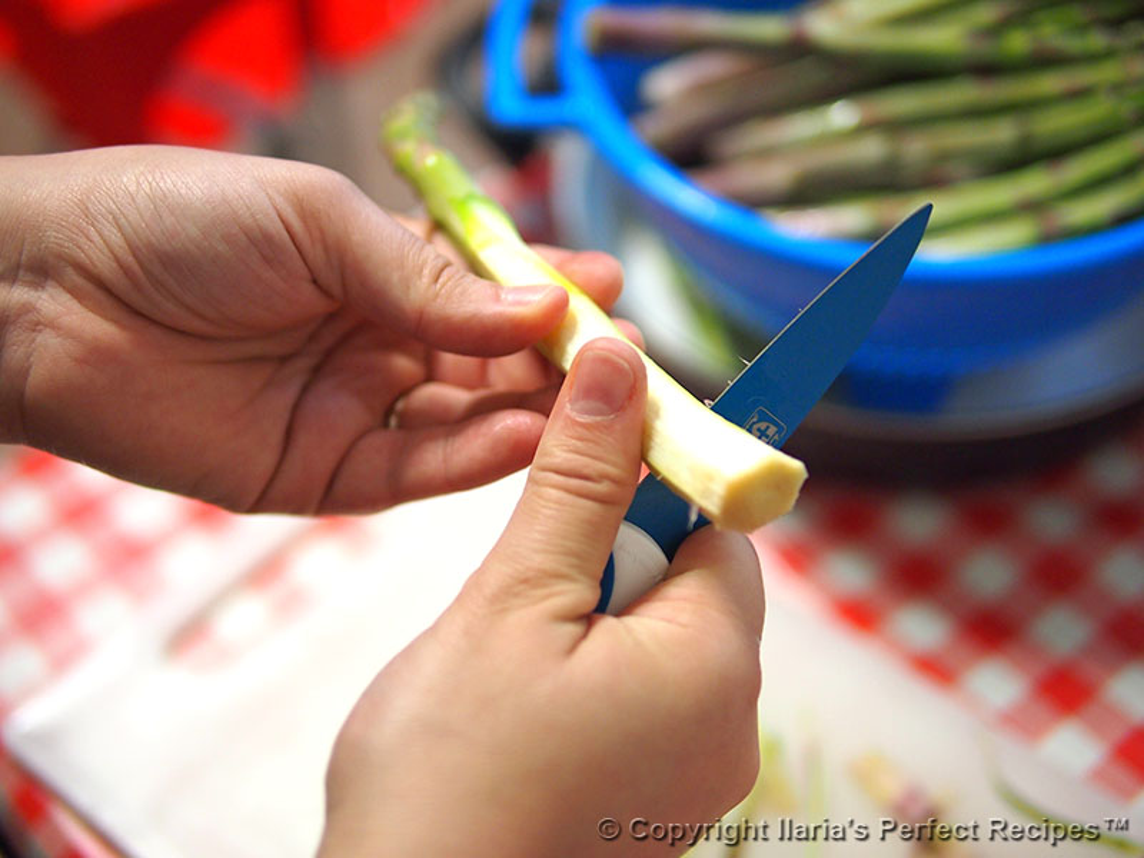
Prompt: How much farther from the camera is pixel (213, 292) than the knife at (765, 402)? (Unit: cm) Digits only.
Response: 5.2

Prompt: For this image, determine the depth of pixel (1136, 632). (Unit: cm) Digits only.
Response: 40.1

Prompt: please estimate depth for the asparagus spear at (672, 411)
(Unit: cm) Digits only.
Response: 27.5

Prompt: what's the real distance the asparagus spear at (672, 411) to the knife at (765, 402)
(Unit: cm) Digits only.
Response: 2.1

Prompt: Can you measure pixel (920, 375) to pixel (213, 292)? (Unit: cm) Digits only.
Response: 21.3

